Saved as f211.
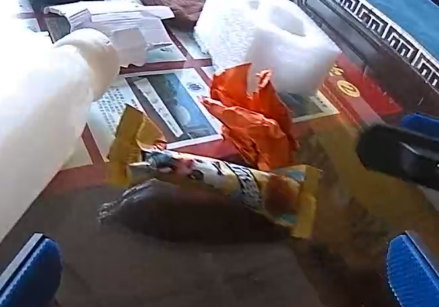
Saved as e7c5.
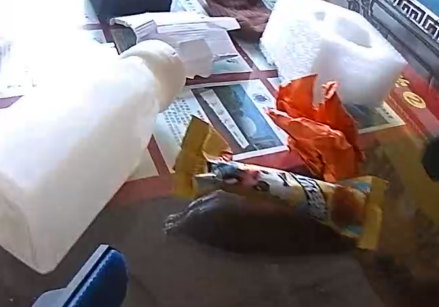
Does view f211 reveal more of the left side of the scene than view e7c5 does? No
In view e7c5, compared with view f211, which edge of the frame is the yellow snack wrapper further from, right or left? Left
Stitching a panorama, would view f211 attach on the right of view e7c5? Yes
